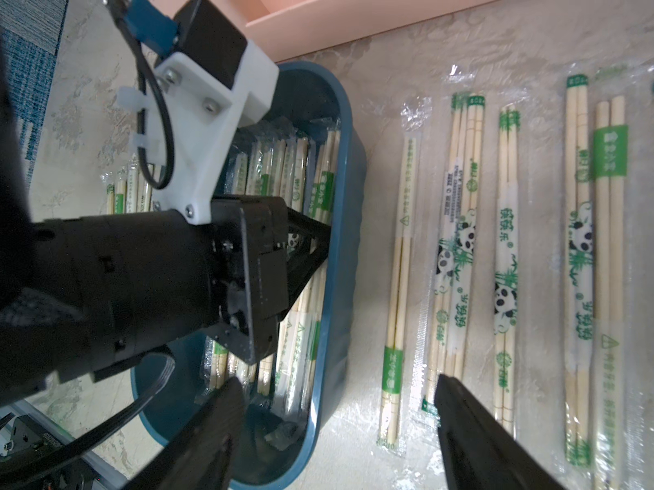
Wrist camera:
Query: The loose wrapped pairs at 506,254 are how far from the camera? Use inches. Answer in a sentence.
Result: It's about 6 inches away.
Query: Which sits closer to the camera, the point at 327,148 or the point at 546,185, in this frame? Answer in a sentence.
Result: Pretty sure it's the point at 546,185.
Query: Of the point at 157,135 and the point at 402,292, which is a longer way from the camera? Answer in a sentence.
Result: That would be the point at 402,292.
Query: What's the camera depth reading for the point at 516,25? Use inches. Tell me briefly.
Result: Estimated at 7 inches.
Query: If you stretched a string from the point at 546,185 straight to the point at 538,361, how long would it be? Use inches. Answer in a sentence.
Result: It's about 4 inches.
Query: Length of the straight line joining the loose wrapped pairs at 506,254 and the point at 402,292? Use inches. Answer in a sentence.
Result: I'd say 3 inches.
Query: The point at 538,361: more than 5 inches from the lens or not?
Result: yes
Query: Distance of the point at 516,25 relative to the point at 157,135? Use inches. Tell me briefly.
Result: Approximately 9 inches.
